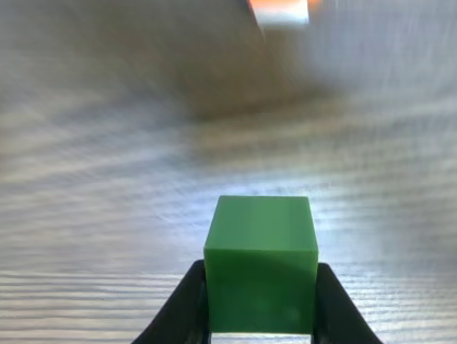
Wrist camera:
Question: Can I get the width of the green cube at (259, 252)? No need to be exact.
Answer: 1 inch

